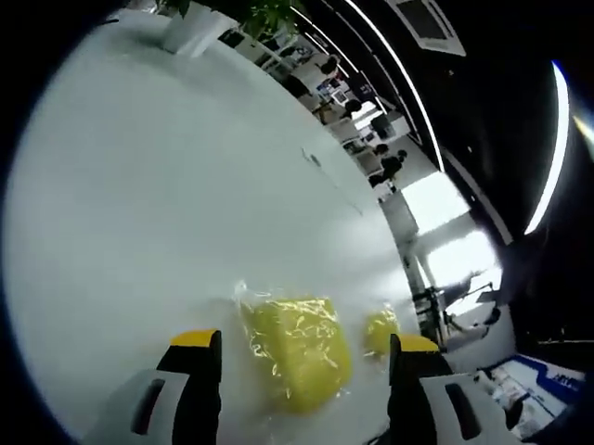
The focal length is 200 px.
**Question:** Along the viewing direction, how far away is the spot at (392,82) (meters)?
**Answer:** 3.206 meters, roughly.

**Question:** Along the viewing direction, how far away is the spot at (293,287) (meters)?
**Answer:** 0.202 meters, roughly.

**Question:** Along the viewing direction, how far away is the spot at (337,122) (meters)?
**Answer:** 1.987 meters, roughly.

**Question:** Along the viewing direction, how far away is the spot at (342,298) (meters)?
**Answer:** 0.274 meters, roughly.

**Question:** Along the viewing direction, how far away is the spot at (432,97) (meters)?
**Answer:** 2.346 meters, roughly.

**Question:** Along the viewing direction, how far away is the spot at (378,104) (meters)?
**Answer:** 4.600 meters, roughly.

